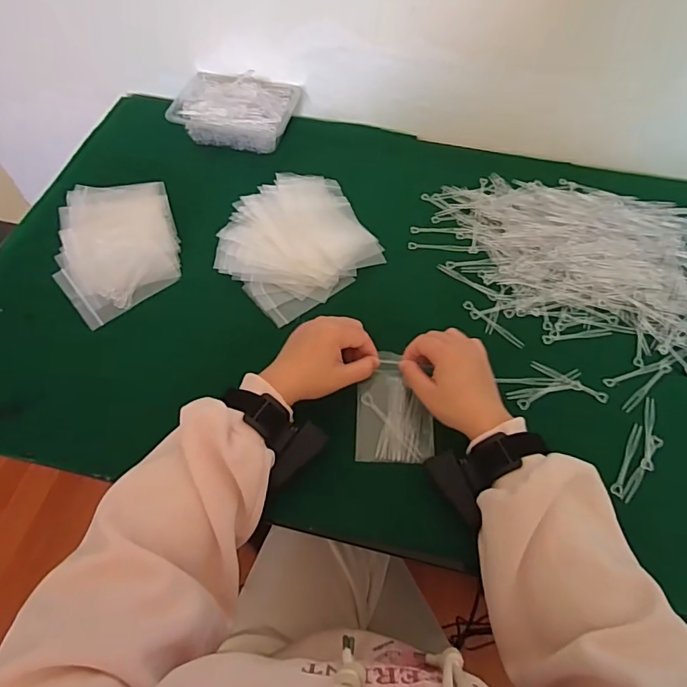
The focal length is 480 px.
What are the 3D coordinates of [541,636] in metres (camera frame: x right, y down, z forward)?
(0.157, 0.232, 0.379)

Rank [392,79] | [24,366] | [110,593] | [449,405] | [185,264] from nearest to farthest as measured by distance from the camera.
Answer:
[110,593], [449,405], [24,366], [185,264], [392,79]

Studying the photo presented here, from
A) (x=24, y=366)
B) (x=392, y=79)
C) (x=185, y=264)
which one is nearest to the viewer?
(x=24, y=366)

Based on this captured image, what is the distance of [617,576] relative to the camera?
1.225ft

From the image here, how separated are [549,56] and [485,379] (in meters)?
0.502

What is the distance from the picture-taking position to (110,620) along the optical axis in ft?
1.060

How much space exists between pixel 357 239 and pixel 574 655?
0.486 meters

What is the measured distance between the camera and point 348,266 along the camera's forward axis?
0.609 m

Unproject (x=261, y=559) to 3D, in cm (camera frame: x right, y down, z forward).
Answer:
(-10.7, 28.2, 62.6)

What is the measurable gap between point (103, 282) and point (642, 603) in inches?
24.29

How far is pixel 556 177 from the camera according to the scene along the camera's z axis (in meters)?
0.709

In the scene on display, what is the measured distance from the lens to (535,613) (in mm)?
383

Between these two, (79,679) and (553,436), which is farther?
(553,436)

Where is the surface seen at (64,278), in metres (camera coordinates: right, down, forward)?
(-0.329, -0.077, 0.565)

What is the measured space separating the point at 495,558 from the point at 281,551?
12.36 inches

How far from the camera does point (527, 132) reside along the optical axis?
730 mm

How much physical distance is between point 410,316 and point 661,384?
11.24 inches

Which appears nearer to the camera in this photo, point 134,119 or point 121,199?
point 121,199

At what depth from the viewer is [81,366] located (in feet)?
1.778

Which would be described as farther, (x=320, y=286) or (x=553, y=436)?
(x=320, y=286)

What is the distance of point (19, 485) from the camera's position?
1.203 m

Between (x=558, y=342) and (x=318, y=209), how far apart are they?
346 millimetres

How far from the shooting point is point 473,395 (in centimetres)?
45.9
